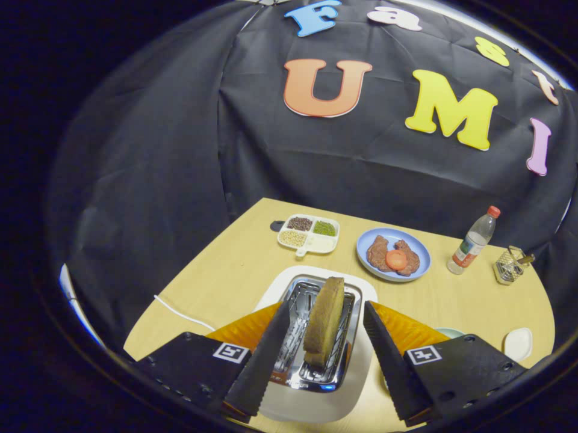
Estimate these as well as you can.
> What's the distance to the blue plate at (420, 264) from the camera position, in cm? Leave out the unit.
39.7
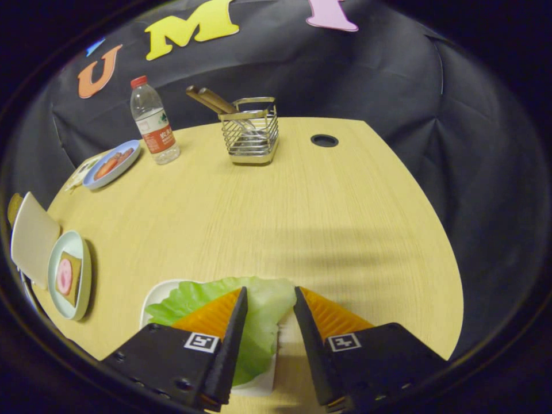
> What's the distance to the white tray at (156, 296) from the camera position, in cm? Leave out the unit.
14.4
